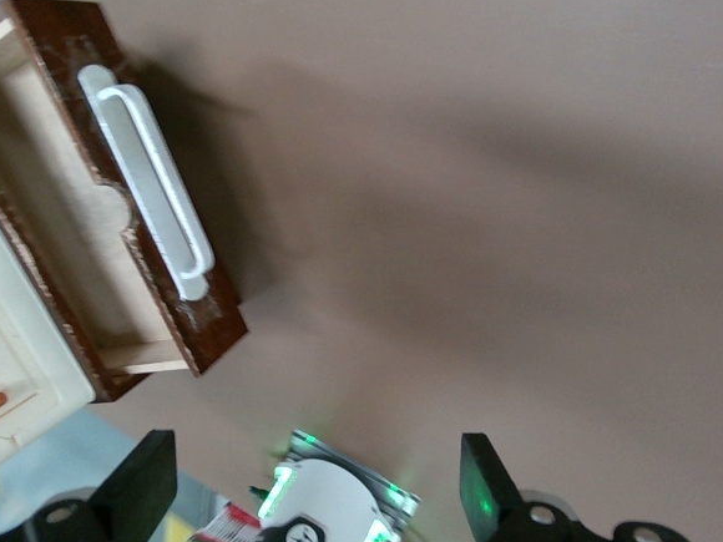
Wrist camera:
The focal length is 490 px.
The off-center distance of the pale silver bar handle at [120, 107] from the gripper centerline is 17.4 cm left.
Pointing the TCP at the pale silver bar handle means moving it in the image up.
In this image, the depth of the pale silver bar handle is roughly 39.3 cm.
